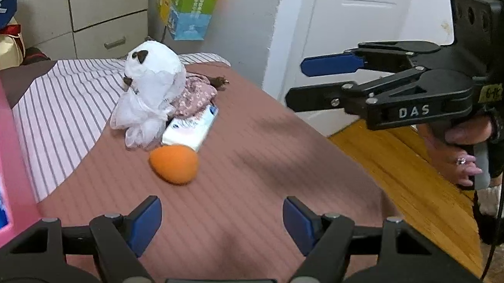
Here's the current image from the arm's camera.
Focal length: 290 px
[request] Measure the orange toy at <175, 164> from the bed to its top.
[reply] 0.030 m.
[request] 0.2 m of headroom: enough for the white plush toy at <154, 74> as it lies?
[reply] Yes.
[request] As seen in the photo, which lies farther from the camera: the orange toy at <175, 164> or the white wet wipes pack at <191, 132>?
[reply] The white wet wipes pack.
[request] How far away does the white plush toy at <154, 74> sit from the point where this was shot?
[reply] 0.306 m.
